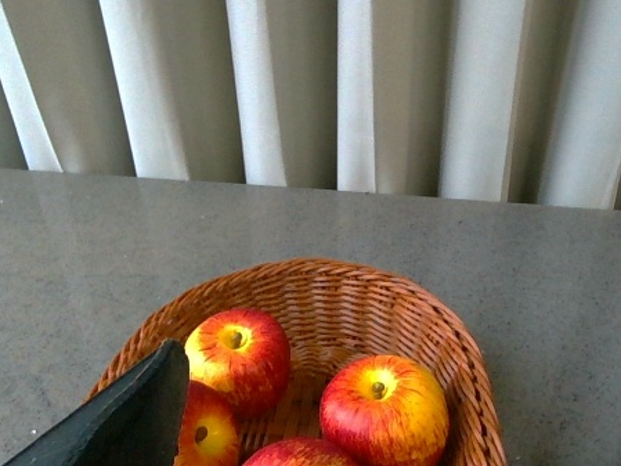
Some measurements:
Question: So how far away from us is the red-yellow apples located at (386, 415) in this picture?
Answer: Roughly 28.5 centimetres

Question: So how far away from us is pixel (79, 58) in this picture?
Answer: Roughly 69.0 centimetres

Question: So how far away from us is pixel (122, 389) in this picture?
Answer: Roughly 8.4 centimetres

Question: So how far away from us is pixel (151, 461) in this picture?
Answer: Roughly 8.7 centimetres

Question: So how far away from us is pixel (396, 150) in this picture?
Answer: Roughly 64.6 centimetres

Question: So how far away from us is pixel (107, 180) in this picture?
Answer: Roughly 75.5 centimetres

